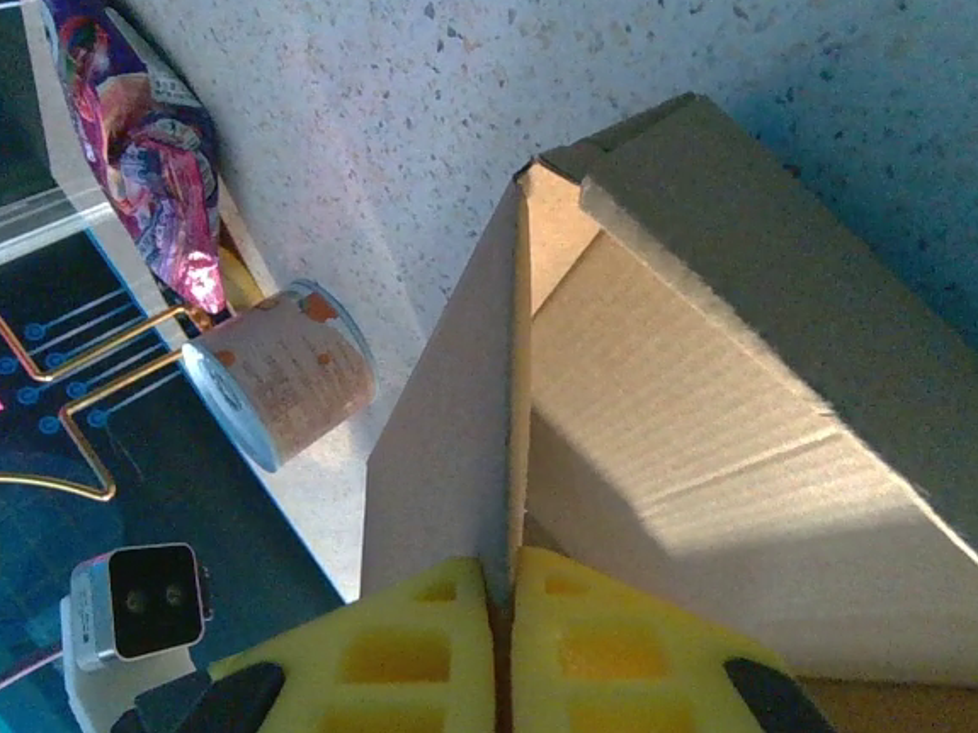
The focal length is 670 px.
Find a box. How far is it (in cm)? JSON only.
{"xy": [676, 378], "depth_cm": 16.5}
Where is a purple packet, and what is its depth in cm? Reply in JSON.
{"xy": [142, 126], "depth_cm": 28.9}
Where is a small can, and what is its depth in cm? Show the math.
Location: (281, 373)
Edges: (244, 313), (328, 430)
Span in the image = √((328 - 244)² + (430 - 313)²) = 144 px
Real span ≈ 6.8 cm
Depth = focal length × real span / span in the image = 670 × 6.8 / 144 = 31.6 cm
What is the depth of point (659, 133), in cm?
10.8
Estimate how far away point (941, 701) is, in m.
0.15
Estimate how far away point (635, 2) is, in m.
0.14
